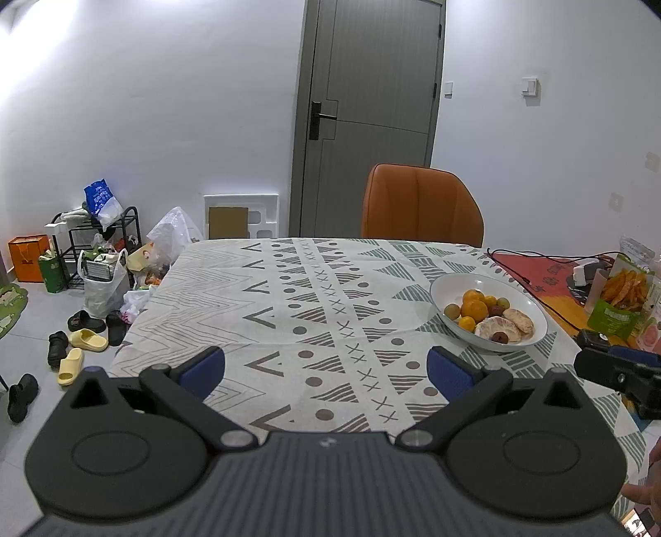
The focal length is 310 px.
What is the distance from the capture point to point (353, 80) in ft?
5.07

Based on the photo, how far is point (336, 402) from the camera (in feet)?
0.98

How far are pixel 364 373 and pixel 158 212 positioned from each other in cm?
182.0

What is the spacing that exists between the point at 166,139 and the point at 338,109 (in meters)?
1.04

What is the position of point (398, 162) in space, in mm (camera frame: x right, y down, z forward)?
(447, -722, 1827)

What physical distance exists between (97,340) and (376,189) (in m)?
1.48

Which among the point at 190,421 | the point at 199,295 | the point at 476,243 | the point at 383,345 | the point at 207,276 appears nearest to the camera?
the point at 190,421

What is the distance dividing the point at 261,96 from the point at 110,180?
108.3 centimetres

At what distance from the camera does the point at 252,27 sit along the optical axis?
4.224ft

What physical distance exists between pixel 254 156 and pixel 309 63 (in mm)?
649

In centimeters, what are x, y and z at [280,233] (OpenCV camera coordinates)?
(-29.6, -26.4, 190.1)

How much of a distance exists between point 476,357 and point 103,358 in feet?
5.06

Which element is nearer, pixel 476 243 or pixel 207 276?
pixel 207 276

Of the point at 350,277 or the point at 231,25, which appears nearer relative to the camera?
the point at 350,277

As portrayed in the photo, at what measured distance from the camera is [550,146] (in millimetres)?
884

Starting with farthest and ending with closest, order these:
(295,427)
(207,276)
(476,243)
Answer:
(476,243) → (207,276) → (295,427)

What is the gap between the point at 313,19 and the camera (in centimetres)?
132.0

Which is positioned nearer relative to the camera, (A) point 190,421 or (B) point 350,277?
(A) point 190,421

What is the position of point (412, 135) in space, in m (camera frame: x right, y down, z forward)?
(0.541, -0.891, 1.756)

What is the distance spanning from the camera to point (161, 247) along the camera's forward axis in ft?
5.16

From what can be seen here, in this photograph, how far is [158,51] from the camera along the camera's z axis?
122.8 cm

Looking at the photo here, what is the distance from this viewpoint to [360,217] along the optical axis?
6.419 feet

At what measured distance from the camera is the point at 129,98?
52.13 inches
